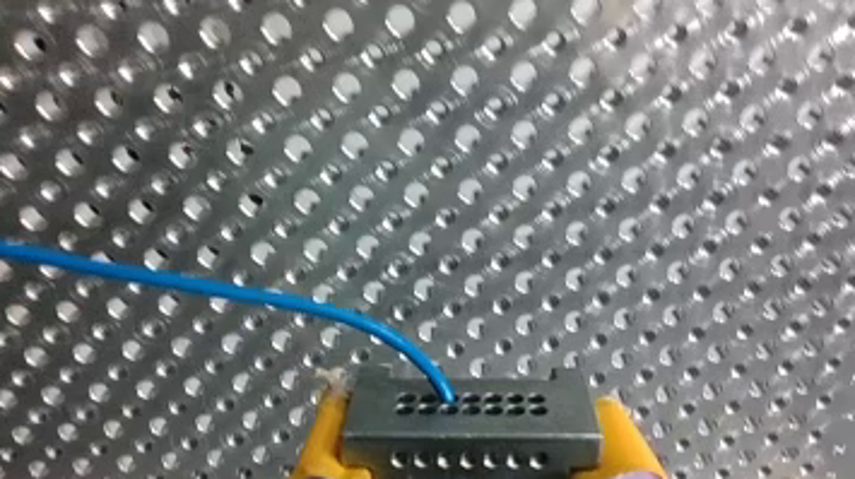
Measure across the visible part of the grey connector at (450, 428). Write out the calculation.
Actual span ≈ 4.6 cm
Endpoints: (338, 428), (600, 428)
Span in the image = 600 − 338 = 262 px
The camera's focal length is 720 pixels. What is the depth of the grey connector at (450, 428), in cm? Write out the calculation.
Depth = focal length × actual span ÷ span in the image = 720 × 4.6 ÷ 262 = 12.6 cm
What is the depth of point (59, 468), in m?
0.326
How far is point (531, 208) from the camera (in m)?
0.270
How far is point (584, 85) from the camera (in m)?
0.248
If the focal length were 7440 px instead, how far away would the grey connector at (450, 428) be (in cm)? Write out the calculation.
Depth = focal length × actual span ÷ span in the image = 7440 × 4.6 ÷ 262 = 130.6 cm
